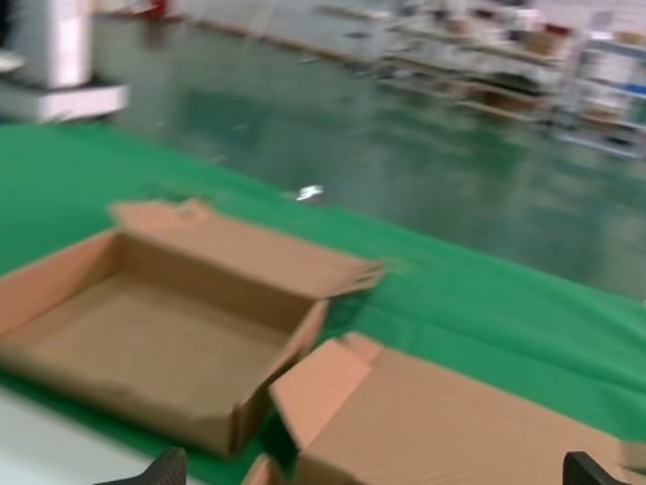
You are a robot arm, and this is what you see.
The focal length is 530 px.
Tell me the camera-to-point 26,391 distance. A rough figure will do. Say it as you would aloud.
Forty-two centimetres
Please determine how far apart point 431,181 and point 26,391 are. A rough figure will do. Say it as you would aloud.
Three hundred sixty-nine centimetres
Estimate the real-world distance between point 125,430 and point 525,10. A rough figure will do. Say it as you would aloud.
Six hundred fifteen centimetres
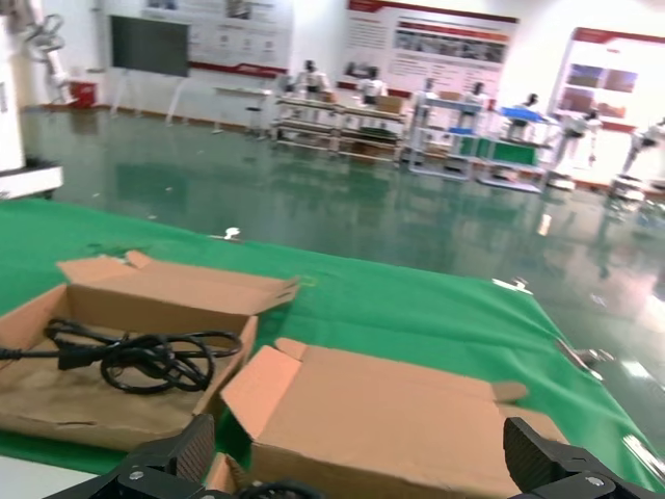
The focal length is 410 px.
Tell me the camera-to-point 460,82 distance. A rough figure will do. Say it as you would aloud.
Six hundred five centimetres
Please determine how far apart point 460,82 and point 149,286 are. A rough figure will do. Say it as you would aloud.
Six hundred forty-two centimetres
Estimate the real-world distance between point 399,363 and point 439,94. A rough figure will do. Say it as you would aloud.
Six hundred twenty-three centimetres
